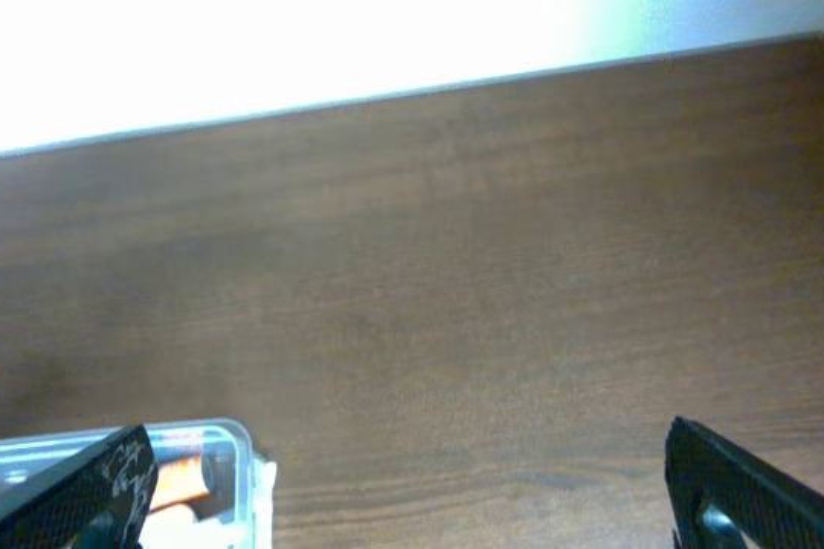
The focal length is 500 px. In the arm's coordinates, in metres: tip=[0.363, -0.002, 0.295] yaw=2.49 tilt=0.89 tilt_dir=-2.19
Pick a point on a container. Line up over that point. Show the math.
Container: at (0, 465)
Where the gripper would land: (405, 502)
Offset right in the image ≈ -0.275 m
Offset up in the image ≈ 0.018 m
Image right, in the arm's axes = (cos(yaw), sin(yaw)) = (cos(2.49), sin(2.49)) = (-0.795, 0.606)
Image up, in the arm's axes = (-sin(yaw), cos(yaw)) = (-0.606, -0.795)
Move = offset right · image right + offset up · image up = -0.275 · (-0.795, 0.606) + 0.018 · (-0.606, -0.795) = (0.208, -0.181) m
New position = tip + move = (0.363, -0.002) + (0.208, -0.181) = (0.571, -0.183) m
Distance to move = √(0.208² + (-0.181)²) = 0.276 m
Lined up to begin with (within 0.02 m)? 0.276 ≥ 0.02, so no
